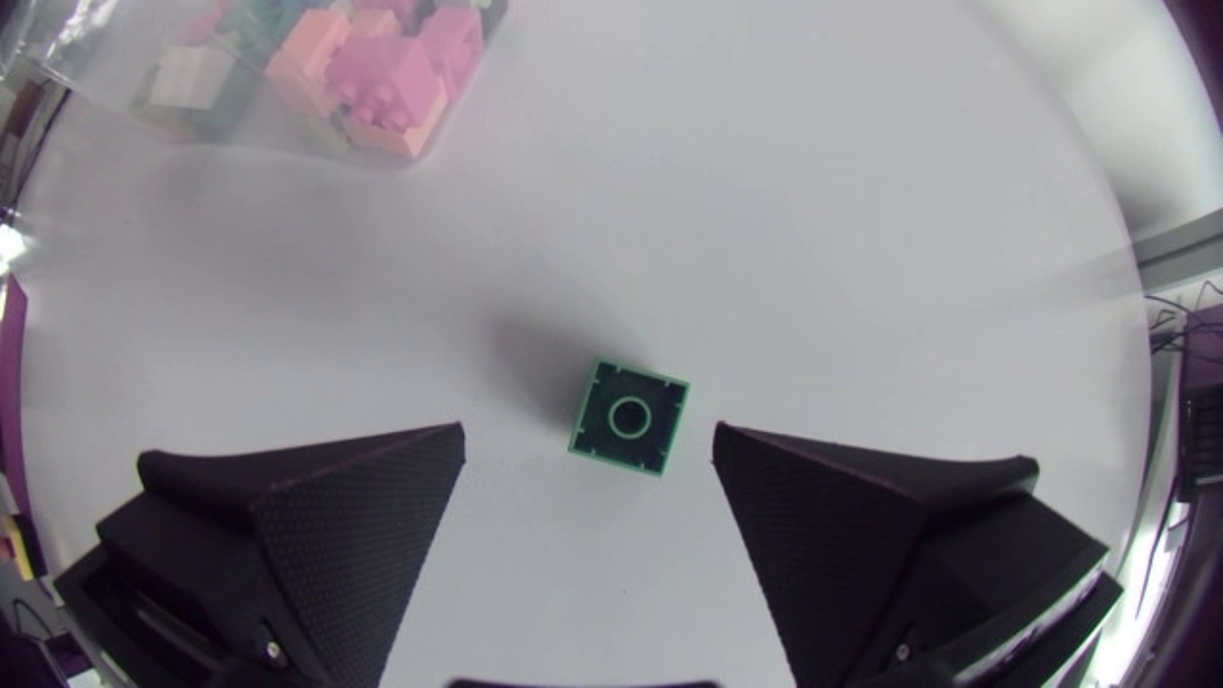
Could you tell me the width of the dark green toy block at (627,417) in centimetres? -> 3.1 cm
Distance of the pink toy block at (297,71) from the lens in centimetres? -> 9.7 cm
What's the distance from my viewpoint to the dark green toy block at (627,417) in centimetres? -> 13.8 cm
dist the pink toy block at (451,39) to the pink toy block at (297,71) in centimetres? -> 6.3 cm
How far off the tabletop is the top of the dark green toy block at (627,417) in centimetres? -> 2.1 cm
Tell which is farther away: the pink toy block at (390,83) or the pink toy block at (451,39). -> the pink toy block at (451,39)
